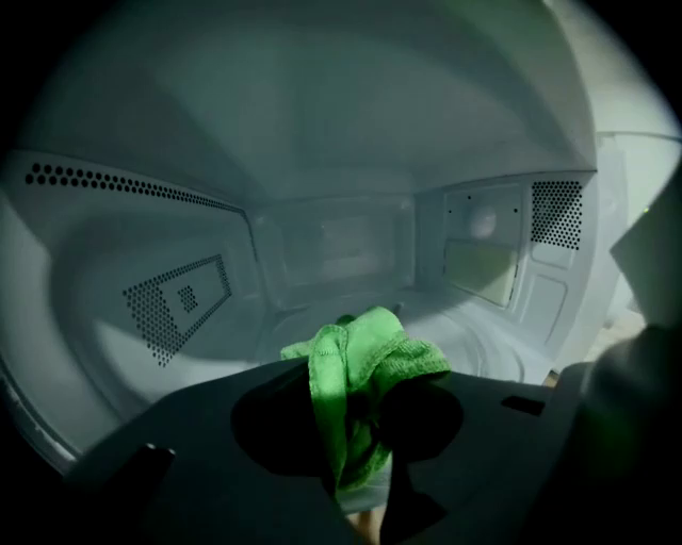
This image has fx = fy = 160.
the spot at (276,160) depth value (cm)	12
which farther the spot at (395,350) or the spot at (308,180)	spot at (308,180)
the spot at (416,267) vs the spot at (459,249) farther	spot at (416,267)
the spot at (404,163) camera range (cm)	15
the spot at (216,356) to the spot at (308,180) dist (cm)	21
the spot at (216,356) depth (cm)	12
